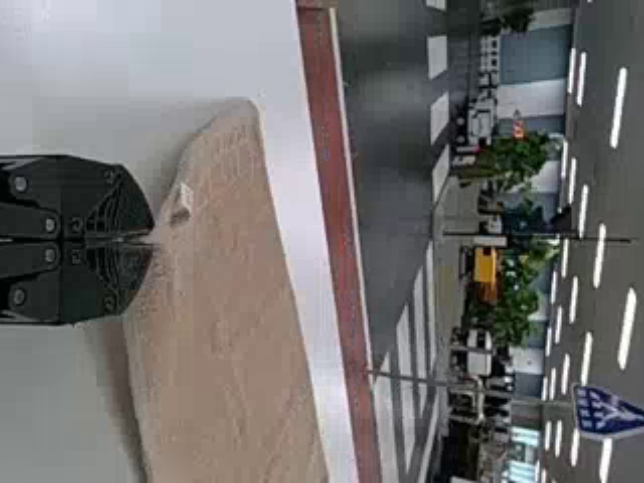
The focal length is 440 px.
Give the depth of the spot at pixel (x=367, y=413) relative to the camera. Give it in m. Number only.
4.02
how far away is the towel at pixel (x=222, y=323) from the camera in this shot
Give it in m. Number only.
0.43
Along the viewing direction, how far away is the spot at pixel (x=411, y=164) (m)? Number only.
5.26
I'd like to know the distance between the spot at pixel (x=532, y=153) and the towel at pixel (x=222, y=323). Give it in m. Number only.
9.55
